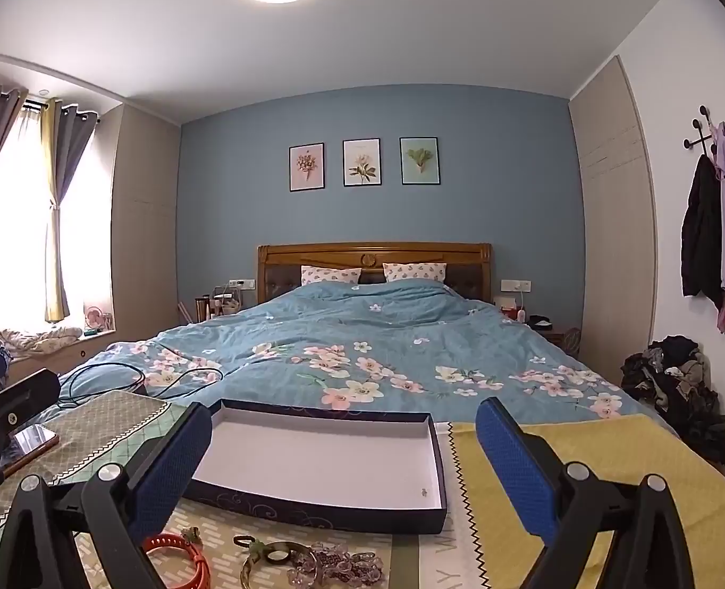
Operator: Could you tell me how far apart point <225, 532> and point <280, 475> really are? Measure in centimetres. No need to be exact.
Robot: roughly 10 centimeters
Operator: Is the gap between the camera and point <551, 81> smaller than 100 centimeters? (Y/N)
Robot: N
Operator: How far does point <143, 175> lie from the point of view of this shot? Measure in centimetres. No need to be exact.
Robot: roughly 224 centimeters
